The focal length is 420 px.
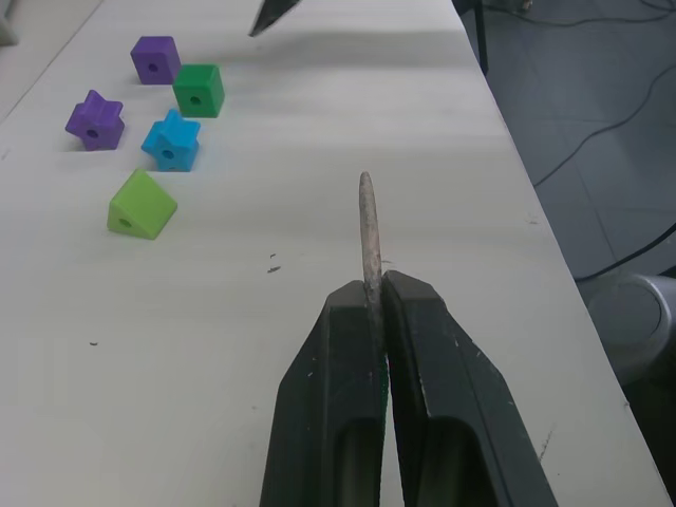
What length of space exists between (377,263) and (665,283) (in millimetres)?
343

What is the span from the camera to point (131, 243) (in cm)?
24.7

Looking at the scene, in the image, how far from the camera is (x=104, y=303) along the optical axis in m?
0.223

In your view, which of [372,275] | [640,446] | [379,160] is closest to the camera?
[372,275]

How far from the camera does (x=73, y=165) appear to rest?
0.293m

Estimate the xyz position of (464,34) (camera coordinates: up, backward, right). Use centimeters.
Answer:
(21.4, -40.5, 12.5)

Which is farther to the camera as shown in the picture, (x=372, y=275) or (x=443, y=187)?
(x=443, y=187)

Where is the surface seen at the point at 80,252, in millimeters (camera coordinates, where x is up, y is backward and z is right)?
(0, -244, -151)

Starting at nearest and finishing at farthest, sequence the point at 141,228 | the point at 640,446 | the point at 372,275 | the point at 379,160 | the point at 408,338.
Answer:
the point at 408,338
the point at 372,275
the point at 640,446
the point at 141,228
the point at 379,160

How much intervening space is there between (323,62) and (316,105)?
6.7 centimetres

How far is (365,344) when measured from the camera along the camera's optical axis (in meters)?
0.069

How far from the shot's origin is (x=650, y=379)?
11.65 inches

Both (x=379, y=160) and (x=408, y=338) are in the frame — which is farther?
(x=379, y=160)

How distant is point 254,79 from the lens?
0.355m

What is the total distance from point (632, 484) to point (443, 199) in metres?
0.169

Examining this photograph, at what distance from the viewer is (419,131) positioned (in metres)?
0.308

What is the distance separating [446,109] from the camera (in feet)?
1.070

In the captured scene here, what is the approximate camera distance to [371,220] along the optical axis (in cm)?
11.3

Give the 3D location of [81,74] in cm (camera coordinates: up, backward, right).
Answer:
(16.0, -37.1, -22.9)

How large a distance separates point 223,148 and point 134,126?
0.080 m

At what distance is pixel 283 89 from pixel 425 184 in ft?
0.508

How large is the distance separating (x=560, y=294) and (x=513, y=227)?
49mm

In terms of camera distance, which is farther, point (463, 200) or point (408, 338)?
point (463, 200)
